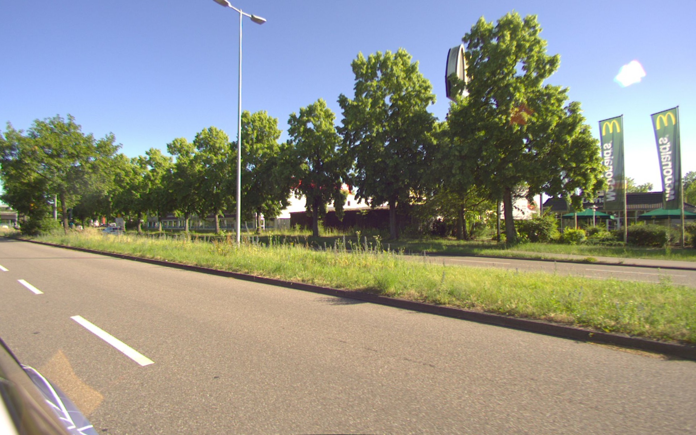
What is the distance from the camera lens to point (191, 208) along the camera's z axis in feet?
192

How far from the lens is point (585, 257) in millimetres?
20023

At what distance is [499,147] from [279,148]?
2657 centimetres

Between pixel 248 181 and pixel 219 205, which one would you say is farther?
pixel 219 205

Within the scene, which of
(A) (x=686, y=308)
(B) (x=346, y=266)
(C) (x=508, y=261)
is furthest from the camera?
(C) (x=508, y=261)

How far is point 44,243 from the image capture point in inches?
1089

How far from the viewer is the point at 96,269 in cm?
1277

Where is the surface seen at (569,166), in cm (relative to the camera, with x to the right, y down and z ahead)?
(1303, -280, 2076)

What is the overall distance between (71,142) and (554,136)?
3645 centimetres

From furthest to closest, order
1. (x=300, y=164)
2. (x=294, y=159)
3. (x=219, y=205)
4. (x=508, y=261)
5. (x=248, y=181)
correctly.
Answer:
1. (x=219, y=205)
2. (x=248, y=181)
3. (x=300, y=164)
4. (x=294, y=159)
5. (x=508, y=261)

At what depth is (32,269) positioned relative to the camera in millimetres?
13029

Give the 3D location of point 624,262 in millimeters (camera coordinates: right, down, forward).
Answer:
(13189, 2102, 16898)

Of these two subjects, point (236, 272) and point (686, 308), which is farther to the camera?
point (236, 272)

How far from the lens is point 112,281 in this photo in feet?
32.9

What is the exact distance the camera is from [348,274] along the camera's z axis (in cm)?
871

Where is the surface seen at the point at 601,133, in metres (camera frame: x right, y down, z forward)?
(19.21, -5.93, 26.81)

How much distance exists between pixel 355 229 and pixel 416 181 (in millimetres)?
13196

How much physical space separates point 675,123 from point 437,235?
796 inches

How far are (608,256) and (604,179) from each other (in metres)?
9.09

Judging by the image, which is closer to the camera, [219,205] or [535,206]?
[535,206]

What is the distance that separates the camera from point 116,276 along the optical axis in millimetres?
11034

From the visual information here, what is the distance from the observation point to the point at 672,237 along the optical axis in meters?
23.6

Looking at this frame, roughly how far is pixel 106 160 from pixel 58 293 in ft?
98.4
